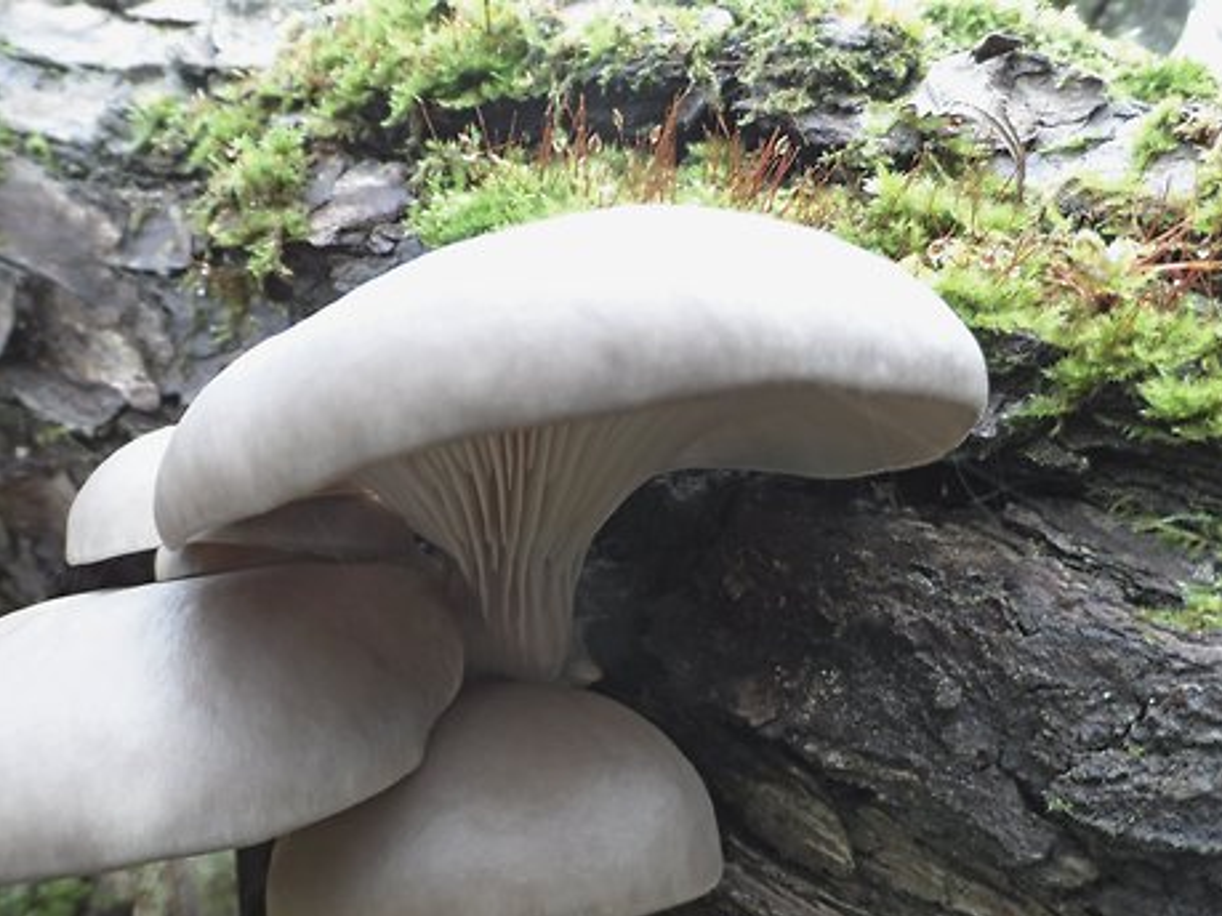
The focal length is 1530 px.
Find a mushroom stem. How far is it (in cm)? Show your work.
Location: (523, 525)
Opposite edges: (467, 667), (576, 422)
Span in pixels = sqrt((576 - 467)^2 + (667 - 422)^2) = 268 px
Actual span: about 3.5 cm
Depth = focal length * actual span / span in pixels = 1530 * 3.5 / 268 = 20.0 cm
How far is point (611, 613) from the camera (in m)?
0.23
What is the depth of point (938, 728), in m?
0.19
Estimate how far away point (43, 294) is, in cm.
28.0
